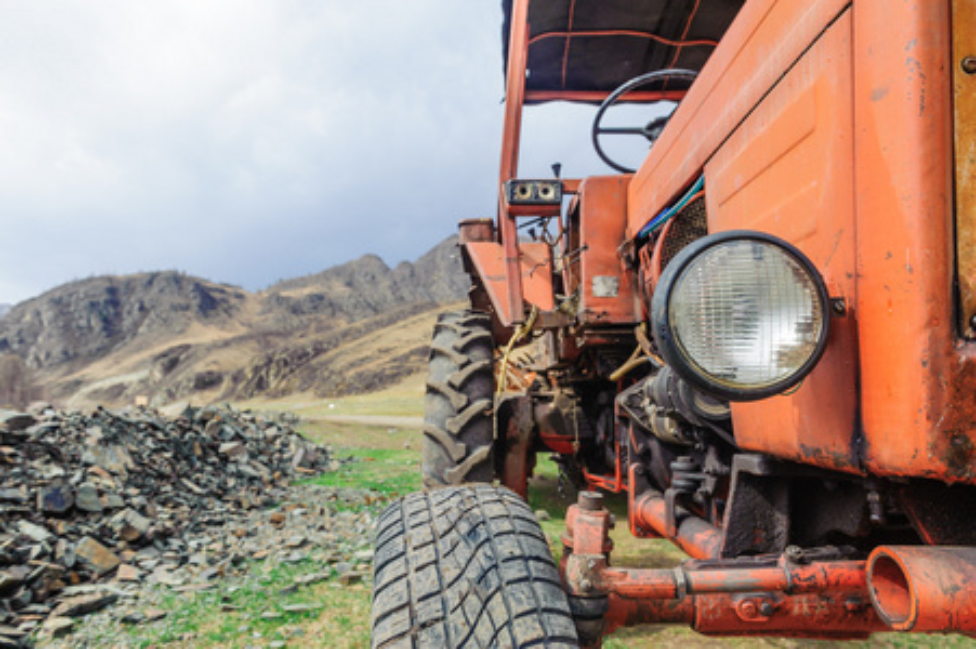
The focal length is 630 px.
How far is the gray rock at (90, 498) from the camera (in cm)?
412.1
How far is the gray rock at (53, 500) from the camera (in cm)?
394.5
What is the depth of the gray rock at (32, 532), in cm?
356.2
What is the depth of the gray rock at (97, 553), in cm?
351.8
